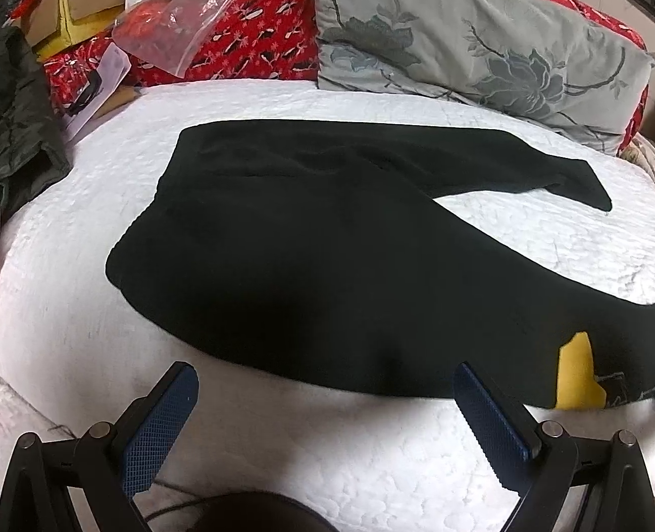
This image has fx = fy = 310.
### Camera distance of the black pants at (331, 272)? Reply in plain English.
Roughly 0.248m.

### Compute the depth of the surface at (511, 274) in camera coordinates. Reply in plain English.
It's roughly 0.230m from the lens.

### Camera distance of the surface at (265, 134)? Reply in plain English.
I'd say 0.373m.

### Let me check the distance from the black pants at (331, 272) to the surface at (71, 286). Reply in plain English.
~0.296m

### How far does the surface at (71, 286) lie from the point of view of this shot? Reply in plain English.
Roughly 0.270m from the viewpoint.

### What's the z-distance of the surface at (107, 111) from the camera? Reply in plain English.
Estimated at 0.511m.

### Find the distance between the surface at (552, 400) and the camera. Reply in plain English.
0.170m from the camera.

